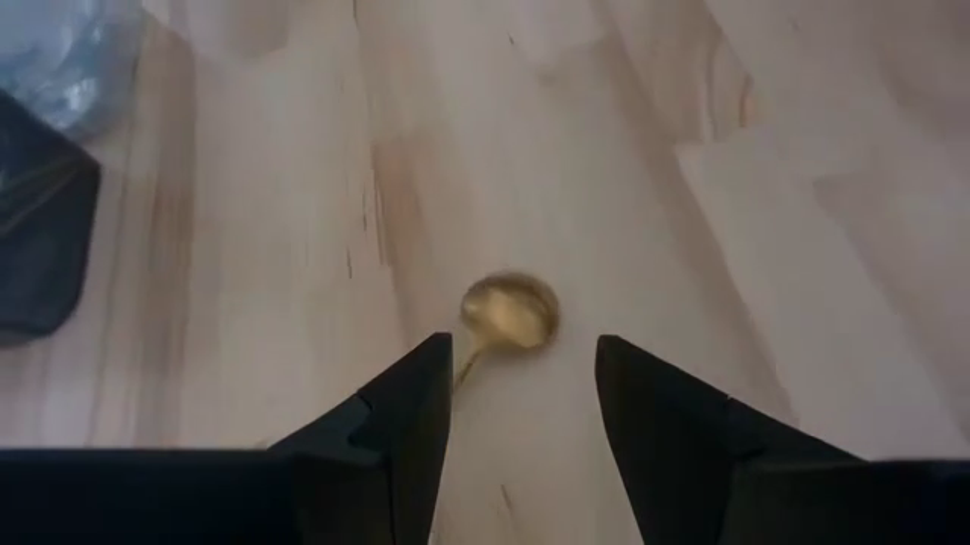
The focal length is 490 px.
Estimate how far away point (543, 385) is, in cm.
19.7
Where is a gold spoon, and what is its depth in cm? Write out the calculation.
Location: (510, 305)
Endpoints: (475, 282), (510, 354)
Span in pixels = sqrt((510 - 475)^2 + (354 - 282)^2) = 80 px
Physical span: about 3.5 cm
Depth = focal length * physical span / span in pixels = 490 * 3.5 / 80 = 21.4 cm
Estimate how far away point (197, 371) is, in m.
0.24
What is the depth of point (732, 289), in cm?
19.4
